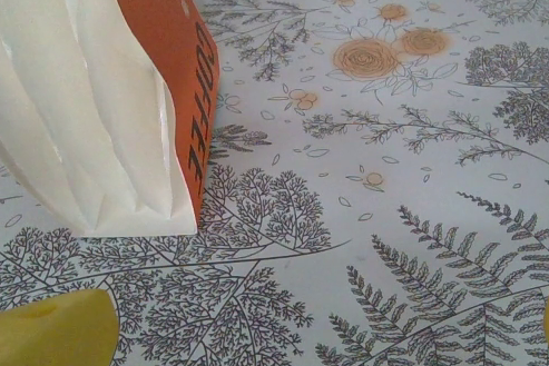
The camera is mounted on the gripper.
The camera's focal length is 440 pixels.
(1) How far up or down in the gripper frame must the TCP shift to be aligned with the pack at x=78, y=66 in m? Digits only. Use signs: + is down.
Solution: -0.032
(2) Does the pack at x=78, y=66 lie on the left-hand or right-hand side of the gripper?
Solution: left
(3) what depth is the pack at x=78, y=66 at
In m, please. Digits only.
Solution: 0.151
